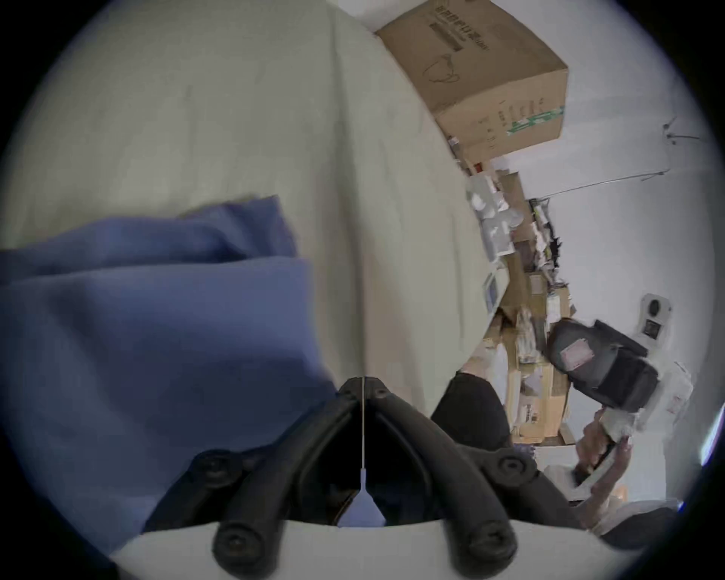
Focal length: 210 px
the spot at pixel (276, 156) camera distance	0.106 meters
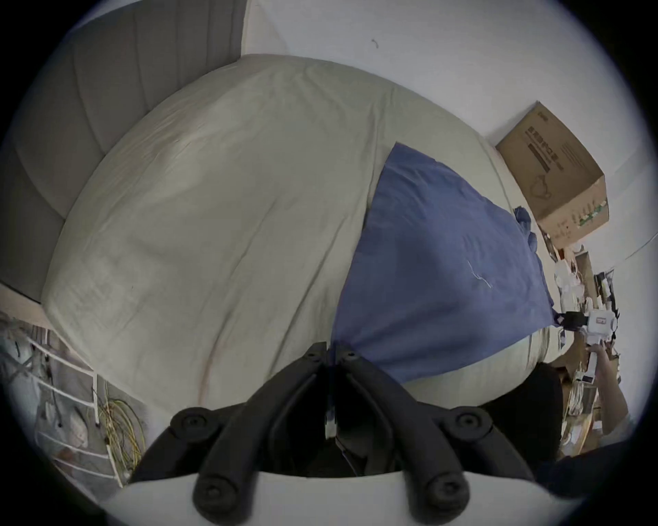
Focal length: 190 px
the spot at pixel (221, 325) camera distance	0.163 meters
